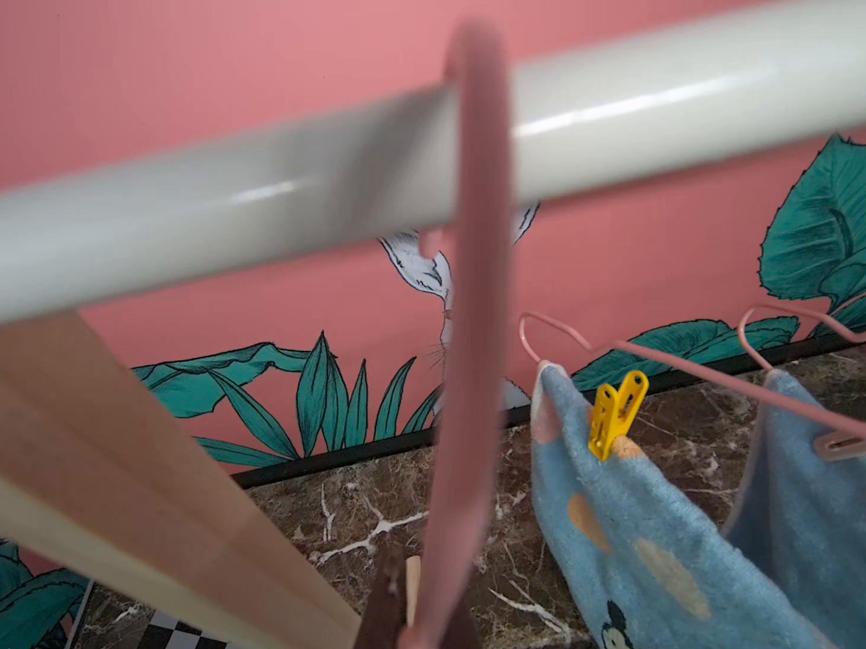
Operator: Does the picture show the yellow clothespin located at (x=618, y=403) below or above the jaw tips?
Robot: In the picture, the yellow clothespin located at (x=618, y=403) is above the jaw tips.
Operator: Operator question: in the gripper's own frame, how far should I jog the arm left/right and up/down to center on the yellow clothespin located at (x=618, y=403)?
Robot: Move 115 millimeters to the right and 40 millimeters down.
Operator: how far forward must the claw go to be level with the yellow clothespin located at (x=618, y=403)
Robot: Still 118 millimeters.
